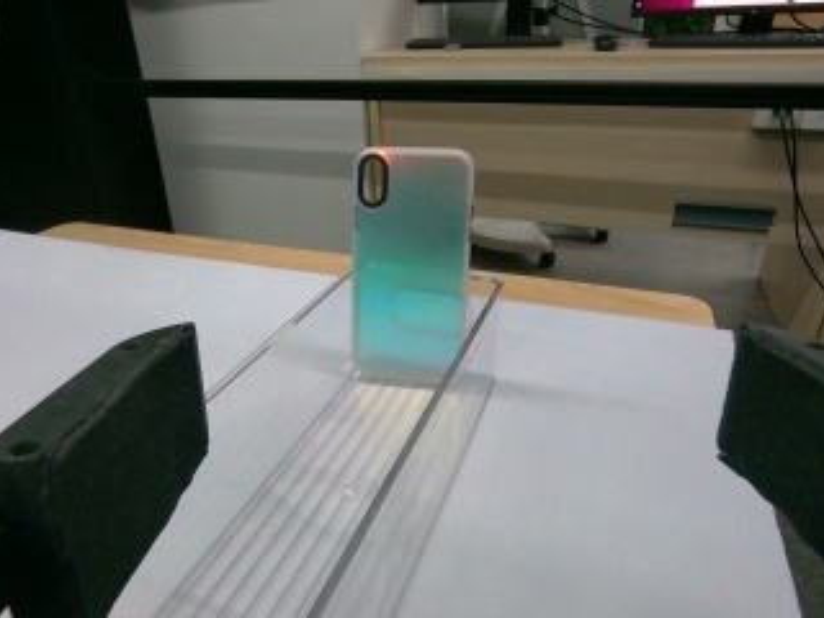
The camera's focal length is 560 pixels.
Would the phone case @ (413, 181) go between two walls 0.04 meters apart?
no
What's the real length of the phone case @ (413, 181), longest dimension (meters)?
roughly 0.144 meters
